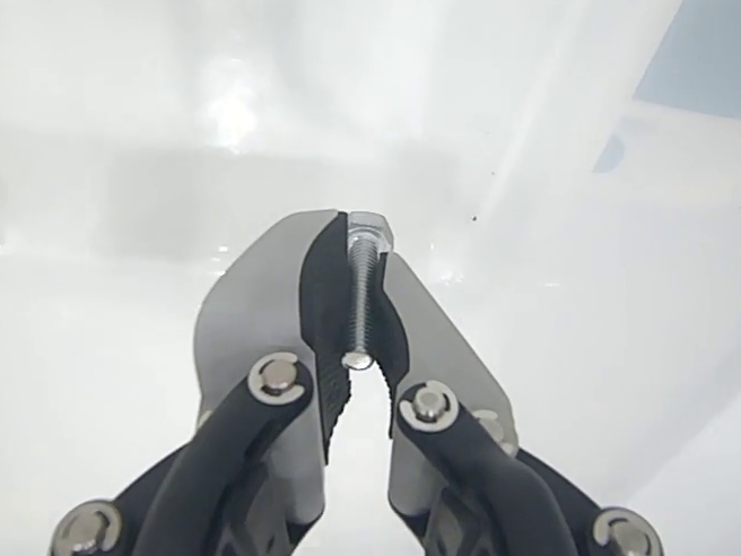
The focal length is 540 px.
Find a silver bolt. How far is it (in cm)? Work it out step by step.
Location: (371, 234)
Endpoints: (364, 369), (371, 213)
Span in the image = sqrt((371 - 364)**2 + (369 - 213)**2) = 156 px
Physical span ~ 3.9 cm
Distance = focal length * physical span / span in the image = 540 * 3.9 / 156 = 13.5 cm
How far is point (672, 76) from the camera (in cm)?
16.5
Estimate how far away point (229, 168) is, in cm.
16.9
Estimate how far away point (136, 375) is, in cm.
22.8
